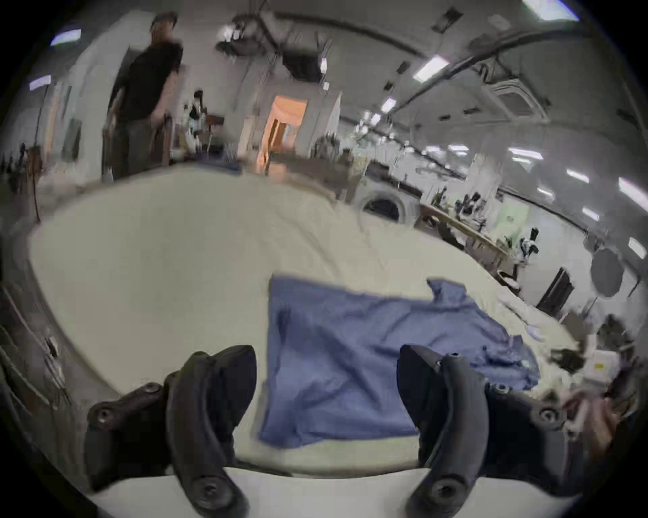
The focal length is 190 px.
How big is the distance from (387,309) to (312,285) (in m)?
0.162

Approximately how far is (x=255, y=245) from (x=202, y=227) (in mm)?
142

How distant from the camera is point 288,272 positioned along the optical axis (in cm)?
37.7

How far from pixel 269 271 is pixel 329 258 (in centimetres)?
17.2

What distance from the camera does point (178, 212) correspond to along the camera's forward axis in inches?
15.92

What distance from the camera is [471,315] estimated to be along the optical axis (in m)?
0.464

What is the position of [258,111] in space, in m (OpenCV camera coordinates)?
(-2.133, -4.831, 4.799)

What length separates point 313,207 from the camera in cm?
80.2

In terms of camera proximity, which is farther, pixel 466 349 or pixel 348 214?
pixel 348 214

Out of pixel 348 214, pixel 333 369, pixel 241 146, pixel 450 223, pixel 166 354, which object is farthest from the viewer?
pixel 241 146

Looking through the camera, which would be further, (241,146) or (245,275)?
(241,146)

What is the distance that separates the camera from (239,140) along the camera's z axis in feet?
15.690

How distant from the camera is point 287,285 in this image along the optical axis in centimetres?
34.3

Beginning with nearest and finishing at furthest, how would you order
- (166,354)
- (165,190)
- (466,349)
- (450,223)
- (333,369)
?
(166,354)
(333,369)
(466,349)
(165,190)
(450,223)

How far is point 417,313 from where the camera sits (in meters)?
0.398

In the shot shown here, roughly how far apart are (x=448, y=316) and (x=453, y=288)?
0.609 feet

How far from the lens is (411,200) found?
1581mm

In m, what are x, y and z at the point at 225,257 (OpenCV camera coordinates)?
(-0.193, -0.005, 0.346)

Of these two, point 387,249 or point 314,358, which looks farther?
point 387,249

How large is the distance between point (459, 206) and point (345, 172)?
14.593ft

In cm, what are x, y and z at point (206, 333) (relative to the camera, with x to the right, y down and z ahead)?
(-15.7, 9.9, 21.4)

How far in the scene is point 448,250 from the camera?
42.00 inches

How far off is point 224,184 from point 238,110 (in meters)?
5.956
